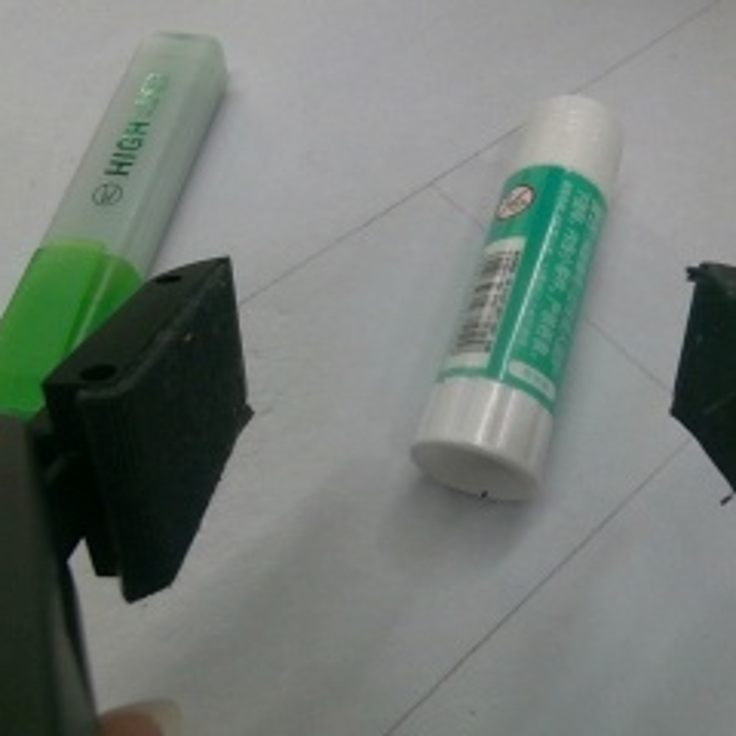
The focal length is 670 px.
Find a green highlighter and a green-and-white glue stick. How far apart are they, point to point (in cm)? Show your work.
Green highlighter: pixel (111, 197), depth ≈ 15.6 cm
Green-and-white glue stick: pixel (525, 302), depth ≈ 13.1 cm
Offset across the image ≈ 9.7 cm
Depth offset = 15.6 - 13.1 = 2.5 cm
Distance = √(offset across the image² + depth offset²) = √(9.7² + 2.5²) = 10.0 cm
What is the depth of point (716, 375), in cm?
9.8
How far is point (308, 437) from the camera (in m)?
0.143
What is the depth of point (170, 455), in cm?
8.2
